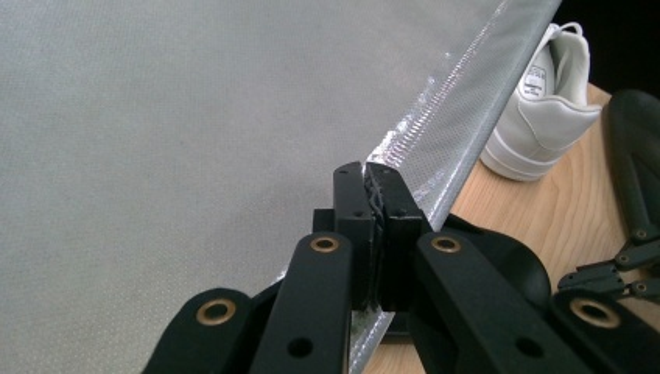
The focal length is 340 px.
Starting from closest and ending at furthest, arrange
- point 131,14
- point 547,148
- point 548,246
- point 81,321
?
1. point 81,321
2. point 131,14
3. point 547,148
4. point 548,246

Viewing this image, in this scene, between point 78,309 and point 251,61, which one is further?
point 251,61

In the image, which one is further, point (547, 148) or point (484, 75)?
point (547, 148)

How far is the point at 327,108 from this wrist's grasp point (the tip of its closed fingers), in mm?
41

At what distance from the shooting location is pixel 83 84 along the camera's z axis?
0.375 feet

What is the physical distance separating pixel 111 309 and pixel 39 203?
0.038m

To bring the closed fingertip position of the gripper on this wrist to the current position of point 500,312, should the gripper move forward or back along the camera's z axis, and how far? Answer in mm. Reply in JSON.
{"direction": "back", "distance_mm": 59}

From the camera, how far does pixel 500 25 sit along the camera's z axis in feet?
0.562

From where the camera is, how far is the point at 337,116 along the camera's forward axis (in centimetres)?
13.3

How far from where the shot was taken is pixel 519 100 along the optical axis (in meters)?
0.315

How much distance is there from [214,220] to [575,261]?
1.226ft

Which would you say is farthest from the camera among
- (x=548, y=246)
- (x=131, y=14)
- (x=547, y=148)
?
(x=548, y=246)

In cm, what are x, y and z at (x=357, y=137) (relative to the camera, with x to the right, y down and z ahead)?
(1.0, -1.9, 13.1)

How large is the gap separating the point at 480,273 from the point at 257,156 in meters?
0.080

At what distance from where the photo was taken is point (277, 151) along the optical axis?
4.68 inches

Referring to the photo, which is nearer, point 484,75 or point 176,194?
point 176,194

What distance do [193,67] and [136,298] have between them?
0.274 feet

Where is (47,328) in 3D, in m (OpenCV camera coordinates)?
(-0.073, 0.036, 0.086)

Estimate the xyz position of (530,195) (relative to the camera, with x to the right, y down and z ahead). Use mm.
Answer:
(218, 9, 367)

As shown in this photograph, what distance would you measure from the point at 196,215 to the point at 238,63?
6.5cm

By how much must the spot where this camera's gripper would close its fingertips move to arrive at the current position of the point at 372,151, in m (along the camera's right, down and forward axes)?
(0.006, -0.015, 0.017)

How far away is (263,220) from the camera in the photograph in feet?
0.349

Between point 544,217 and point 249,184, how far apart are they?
0.355 m

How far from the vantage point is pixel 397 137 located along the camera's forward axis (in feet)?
0.437

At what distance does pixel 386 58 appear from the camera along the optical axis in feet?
0.504

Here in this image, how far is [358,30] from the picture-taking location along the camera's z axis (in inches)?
6.26

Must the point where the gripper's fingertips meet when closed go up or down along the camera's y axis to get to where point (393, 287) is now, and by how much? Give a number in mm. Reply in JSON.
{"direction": "down", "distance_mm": 23}
